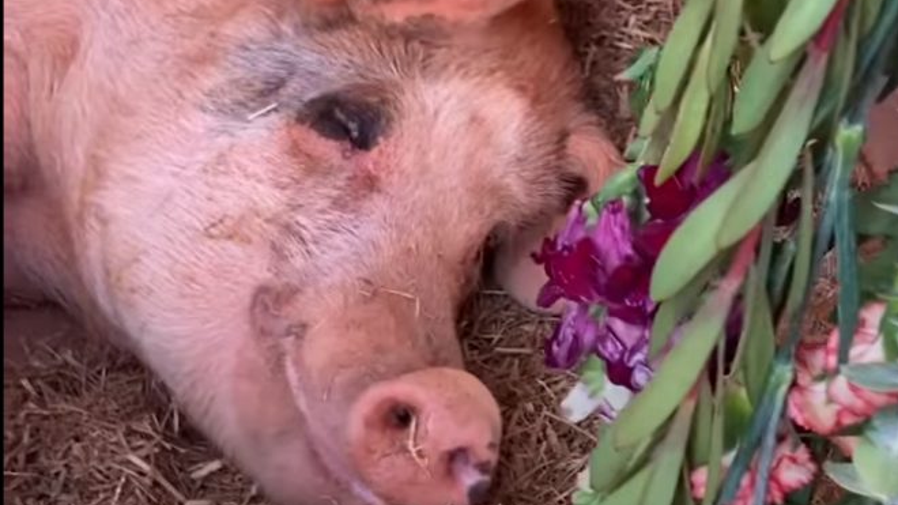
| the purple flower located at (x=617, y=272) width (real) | 3 inches |
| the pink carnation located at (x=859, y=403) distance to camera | 30 inches |
